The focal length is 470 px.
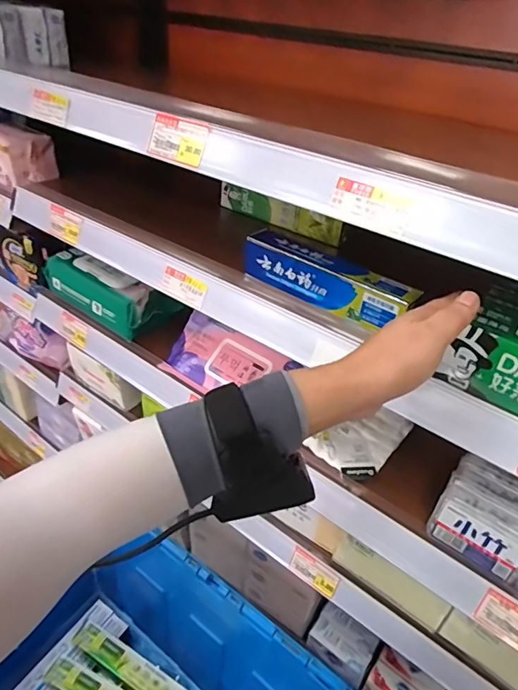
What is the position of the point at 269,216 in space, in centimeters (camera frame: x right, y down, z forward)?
(1.4, -17.8, 65.8)

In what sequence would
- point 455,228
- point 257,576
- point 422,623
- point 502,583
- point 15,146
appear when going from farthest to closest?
point 257,576, point 15,146, point 422,623, point 502,583, point 455,228

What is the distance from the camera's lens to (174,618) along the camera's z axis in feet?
2.448

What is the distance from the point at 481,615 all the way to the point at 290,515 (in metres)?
0.256

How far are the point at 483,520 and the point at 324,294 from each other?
0.845 ft

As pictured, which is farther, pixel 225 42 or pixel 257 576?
pixel 257 576

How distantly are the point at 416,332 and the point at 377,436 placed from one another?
29.1 cm

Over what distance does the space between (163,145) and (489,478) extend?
1.529 feet

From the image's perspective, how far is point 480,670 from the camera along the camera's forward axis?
540mm

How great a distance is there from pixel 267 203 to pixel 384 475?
0.382 meters

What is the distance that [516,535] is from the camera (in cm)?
42.6

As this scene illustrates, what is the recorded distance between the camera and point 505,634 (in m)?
0.433

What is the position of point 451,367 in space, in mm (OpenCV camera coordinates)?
(158, 18, 389)

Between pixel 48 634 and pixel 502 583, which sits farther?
pixel 48 634

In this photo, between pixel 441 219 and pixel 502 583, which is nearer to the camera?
pixel 441 219

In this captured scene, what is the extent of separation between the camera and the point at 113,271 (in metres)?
0.721

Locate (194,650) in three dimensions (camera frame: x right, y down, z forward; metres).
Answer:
(-0.102, 0.486, 0.748)

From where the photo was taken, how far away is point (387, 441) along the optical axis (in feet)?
1.836

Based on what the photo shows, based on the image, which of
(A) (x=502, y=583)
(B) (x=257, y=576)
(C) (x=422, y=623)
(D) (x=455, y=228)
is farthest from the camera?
(B) (x=257, y=576)

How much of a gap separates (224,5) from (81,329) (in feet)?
1.689

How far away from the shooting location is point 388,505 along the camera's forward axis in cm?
49.9

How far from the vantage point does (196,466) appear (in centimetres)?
28.2

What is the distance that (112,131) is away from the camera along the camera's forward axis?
557 millimetres
